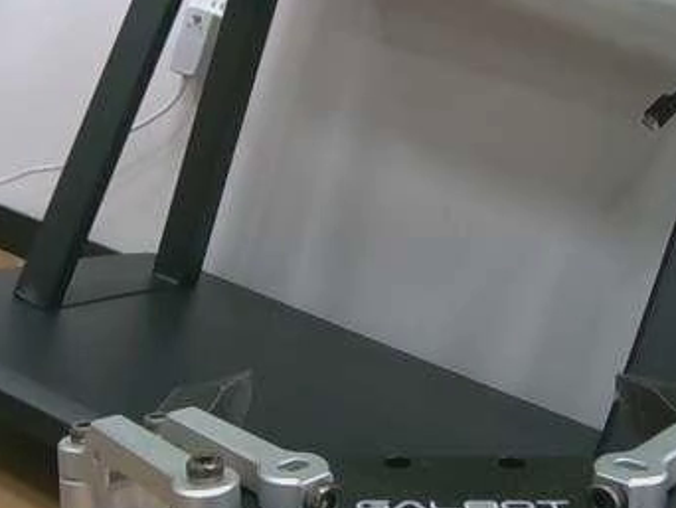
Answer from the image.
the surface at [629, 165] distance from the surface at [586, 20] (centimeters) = 17
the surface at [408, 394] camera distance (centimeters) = 77
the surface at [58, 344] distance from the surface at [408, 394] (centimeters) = 33
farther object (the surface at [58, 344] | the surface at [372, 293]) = surface at [372, 293]
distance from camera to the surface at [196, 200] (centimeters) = 89
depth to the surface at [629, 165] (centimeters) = 83
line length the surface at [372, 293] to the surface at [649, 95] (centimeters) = 40
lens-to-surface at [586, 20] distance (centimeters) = 84
